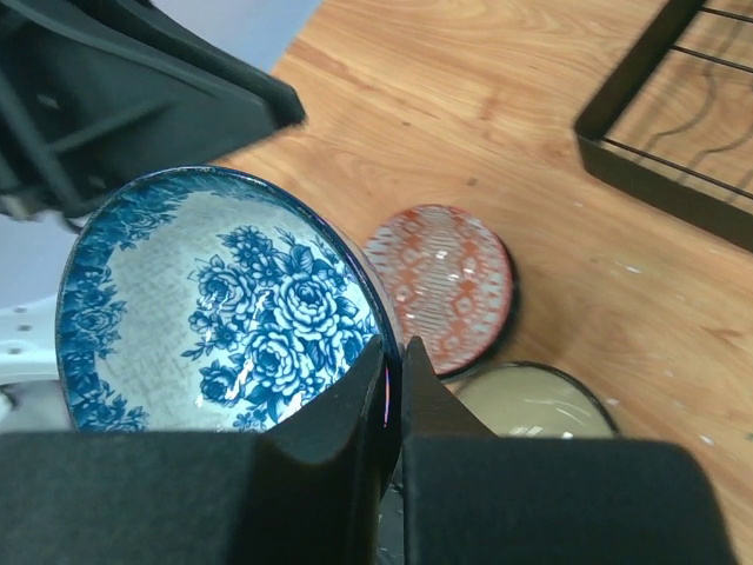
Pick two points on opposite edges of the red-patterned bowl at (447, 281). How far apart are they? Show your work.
Real size ≈ 11.6 cm
Edges: (415, 206), (485, 356)
Size in pixels = √((485 − 415)² + (356 − 206)²) = 166 px
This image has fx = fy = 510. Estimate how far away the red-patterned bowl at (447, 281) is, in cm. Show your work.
Depth = focal length × real size / size in pixels = 510 × 11.6 / 166 = 35.6 cm
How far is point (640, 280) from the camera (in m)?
0.372
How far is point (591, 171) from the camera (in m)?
0.385
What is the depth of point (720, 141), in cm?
37.8
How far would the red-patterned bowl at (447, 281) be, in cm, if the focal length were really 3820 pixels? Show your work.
Depth = focal length × real size / size in pixels = 3820 × 11.6 / 166 = 266.9 cm
